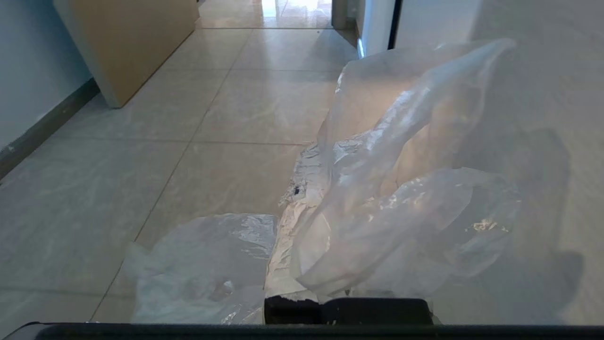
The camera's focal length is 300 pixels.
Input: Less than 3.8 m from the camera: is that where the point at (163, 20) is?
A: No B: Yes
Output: B
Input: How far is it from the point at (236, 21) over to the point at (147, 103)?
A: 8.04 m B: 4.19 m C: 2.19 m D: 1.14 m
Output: D
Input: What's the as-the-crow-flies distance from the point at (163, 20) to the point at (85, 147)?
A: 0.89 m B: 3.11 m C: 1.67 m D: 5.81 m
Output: A
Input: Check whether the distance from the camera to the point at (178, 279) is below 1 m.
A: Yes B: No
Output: A
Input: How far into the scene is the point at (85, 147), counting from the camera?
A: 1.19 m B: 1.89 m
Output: A
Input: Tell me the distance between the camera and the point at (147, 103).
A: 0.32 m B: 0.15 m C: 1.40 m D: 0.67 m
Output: C
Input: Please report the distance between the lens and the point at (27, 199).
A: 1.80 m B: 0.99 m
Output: B
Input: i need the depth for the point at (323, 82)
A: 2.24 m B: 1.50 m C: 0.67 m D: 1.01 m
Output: B
